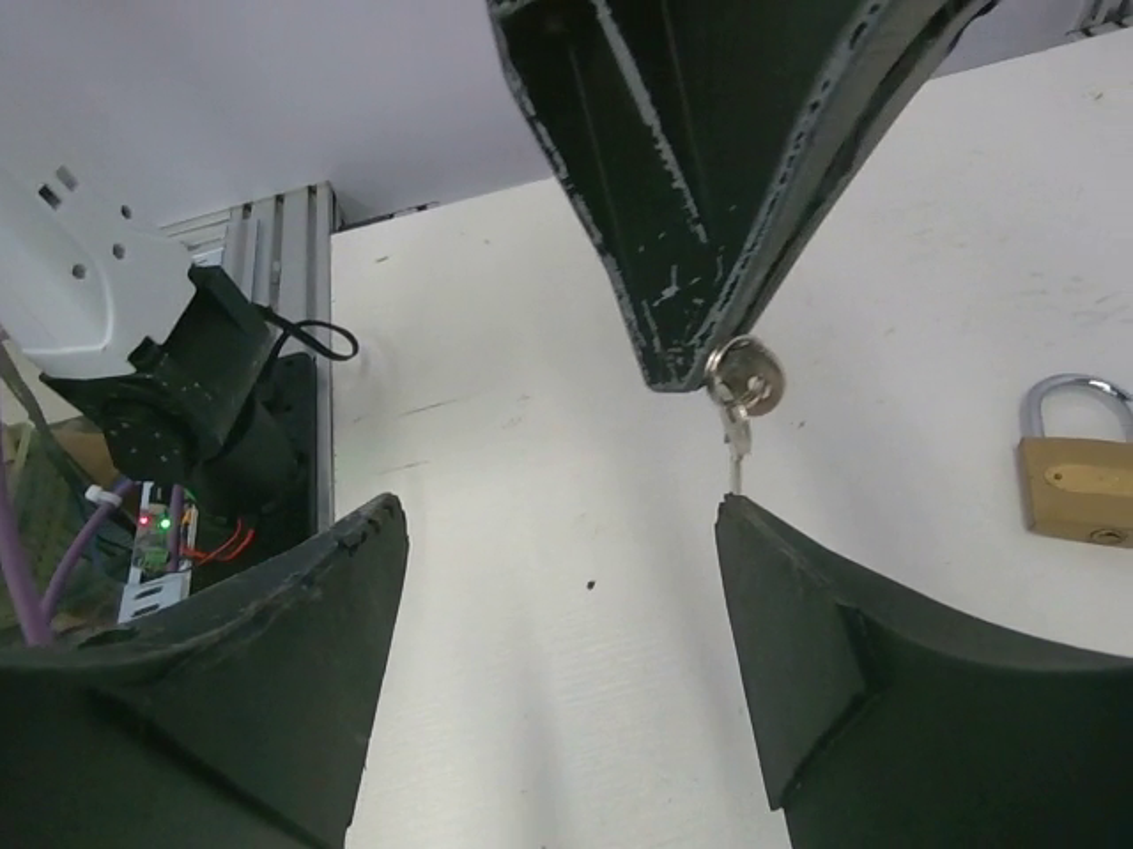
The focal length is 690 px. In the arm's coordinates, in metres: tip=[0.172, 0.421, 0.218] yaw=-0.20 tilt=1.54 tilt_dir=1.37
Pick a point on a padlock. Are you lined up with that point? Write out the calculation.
Padlock: pixel (1075, 478)
Spot straight below the gripper: (632, 741)
Error right in the picture ≈ 0.222 m
Error up in the picture ≈ 0.106 m
Picture right, in the arm's axes = (cos(yaw), sin(yaw)) = (cos(-0.20), sin(-0.20)) = (0.980, -0.199)
Picture up, in the arm's axes = (-sin(yaw), cos(yaw)) = (0.199, 0.980)
Move = error right × picture right + error up × picture up = 0.222 × (0.980, -0.199) + 0.106 × (0.199, 0.980) = (0.239, 0.060) m
New position = tip + move = (0.172, 0.421) + (0.239, 0.060) = (0.411, 0.481) m
Distance to move = √(0.239² + 0.060²) = 0.246 m
Lined up (within 0.02 m)? 0.246 ≥ 0.02, so no
